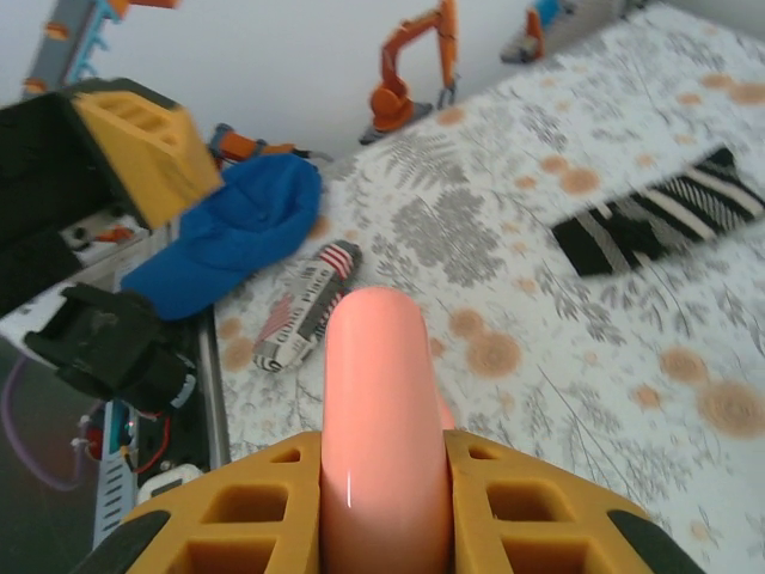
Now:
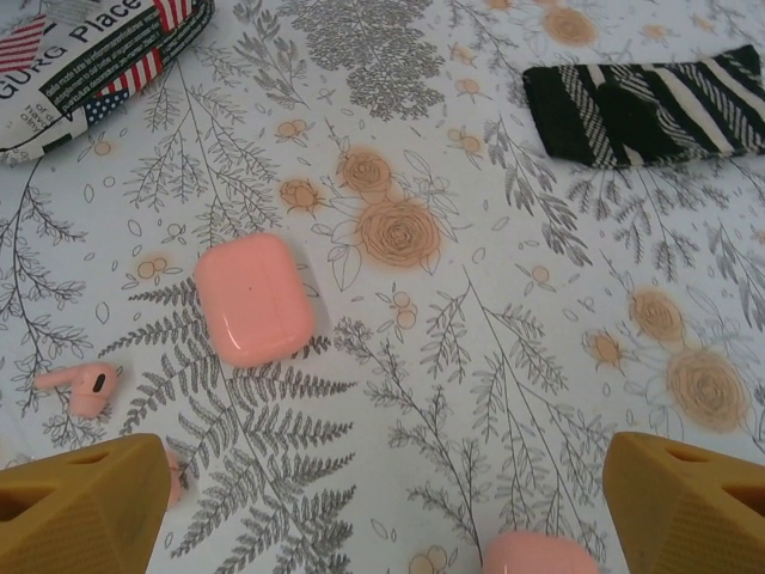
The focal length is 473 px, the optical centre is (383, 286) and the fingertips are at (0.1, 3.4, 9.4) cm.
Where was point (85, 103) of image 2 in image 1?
[314, 331]
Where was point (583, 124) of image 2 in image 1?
[601, 248]
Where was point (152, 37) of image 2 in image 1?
[337, 285]
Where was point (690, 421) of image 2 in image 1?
[723, 434]
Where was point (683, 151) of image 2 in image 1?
[671, 248]
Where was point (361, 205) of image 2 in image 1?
[467, 344]
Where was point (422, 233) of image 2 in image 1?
[508, 351]
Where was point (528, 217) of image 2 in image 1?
[575, 322]
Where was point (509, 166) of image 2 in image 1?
[556, 292]
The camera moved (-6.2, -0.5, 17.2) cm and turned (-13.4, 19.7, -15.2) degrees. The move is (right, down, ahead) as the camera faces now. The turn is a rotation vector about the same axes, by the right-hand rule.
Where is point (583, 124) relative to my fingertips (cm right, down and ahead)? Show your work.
Match in image 1: (601, 248)
Lens distortion: small
Corrected for the turn = (601, 248) rotated by (13.4, -19.7, 15.2) degrees = (446, 177)
Disparity in x = 446 - 583 = -137 px
Pixels from centre = 446 - 383 = 63 px
Depth = (focal length * move right - pixels from centre * move ahead) / disparity = (473 * (-6.2) - 63 * 17.2) / (-137) = (-2932.6 - 1083.6) / (-137) = -4016.2 / (-137) = 29.3 cm
Right of the camera = (x - centre x) * depth / focal length = (583 - 383) * 29.3 / 473 = 12.4 cm
Down from the camera = (y - centre y) * depth / focal length = (124 - 286) * 29.3 / 473 = -10.0 cm
From the fingertips = (right, down, depth) - fingertips = (12.4, -10.0, 29.3) - (0.1, 3.4, 9.4) = (12.3, -13.4, 19.9) cm
Would closing now pinch that exact spot? no
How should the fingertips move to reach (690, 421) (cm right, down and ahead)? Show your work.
Match in image 1: (723, 434)
Lens distortion: small
Corrected for the turn = (723, 434) rotated by (13.4, -19.7, 15.2) degrees = (483, 355)
Disparity in x = 483 - 690 = -207 px
Pixels from centre = 483 - 383 = 100 px
Depth = (focal length * move right - pixels from centre * move ahead) / disparity = (473 * (-6.2) - 100 * 17.2) / (-207) = (-2932.6 - 1720) / (-207) = -4652.6 / (-207) = 22.5 cm
Right of the camera ≈ 14.8 cm
Down from the camera ≈ 6.5 cm
From the fingertips = (right, down, depth) - fingertips = (14.8, 6.5, 22.5) - (0.1, 3.4, 9.4) = (14.7, 3.1, 13.1) cm
Would closing now pinch that exact spot? no
